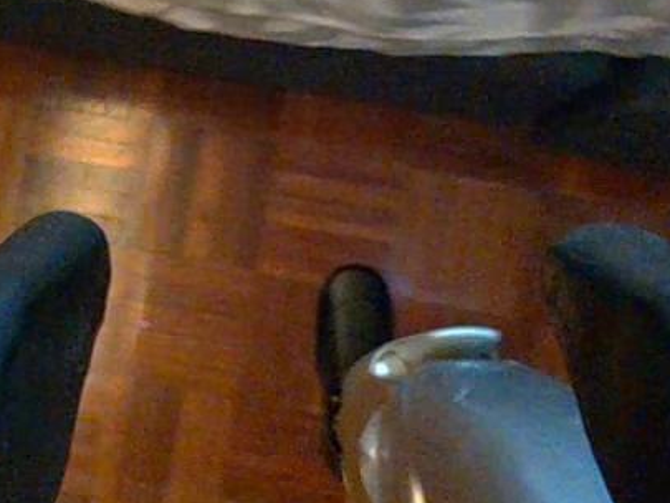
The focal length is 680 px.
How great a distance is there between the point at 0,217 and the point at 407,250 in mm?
411

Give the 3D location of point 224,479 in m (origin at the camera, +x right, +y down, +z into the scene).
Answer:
(-0.111, 0.226, 0.663)

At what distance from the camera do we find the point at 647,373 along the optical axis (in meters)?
0.08

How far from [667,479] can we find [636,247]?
0.03 meters

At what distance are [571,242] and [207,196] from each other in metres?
0.58

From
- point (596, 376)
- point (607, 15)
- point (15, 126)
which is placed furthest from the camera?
point (15, 126)

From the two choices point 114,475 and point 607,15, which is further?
point 114,475

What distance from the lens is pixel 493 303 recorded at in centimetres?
67.2

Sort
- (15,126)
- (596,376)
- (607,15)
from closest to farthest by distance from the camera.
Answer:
(596,376) → (607,15) → (15,126)

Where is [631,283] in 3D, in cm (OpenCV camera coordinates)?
(3.6, 0.4, 8.3)

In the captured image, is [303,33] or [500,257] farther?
[500,257]

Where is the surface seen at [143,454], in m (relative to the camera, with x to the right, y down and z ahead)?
(-0.192, 0.203, 0.660)

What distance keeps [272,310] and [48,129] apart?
29.0cm

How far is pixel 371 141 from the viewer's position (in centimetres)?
65.7

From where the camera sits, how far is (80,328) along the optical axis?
0.09 meters

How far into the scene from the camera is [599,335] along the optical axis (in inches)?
3.59

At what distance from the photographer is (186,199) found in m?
0.65

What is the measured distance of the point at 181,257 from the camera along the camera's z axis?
0.66 meters

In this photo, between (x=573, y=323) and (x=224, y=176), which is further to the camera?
(x=224, y=176)

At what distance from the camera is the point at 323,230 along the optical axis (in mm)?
658

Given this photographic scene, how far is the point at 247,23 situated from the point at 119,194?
1.192 ft

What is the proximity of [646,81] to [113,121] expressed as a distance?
1.574ft

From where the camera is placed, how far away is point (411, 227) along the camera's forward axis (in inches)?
26.14
